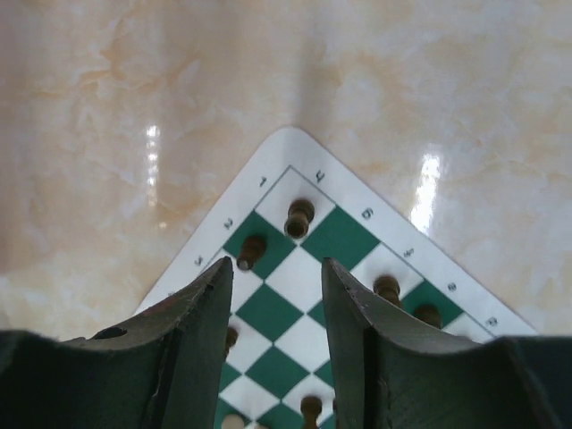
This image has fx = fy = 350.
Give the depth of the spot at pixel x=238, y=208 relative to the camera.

The depth is 23 cm.

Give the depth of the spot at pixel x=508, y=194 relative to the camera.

The depth is 20 cm.

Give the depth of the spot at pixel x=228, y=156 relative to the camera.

The depth is 22 cm.

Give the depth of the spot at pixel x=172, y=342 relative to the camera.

The depth is 7 cm.

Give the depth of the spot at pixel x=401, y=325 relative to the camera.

The depth is 8 cm.

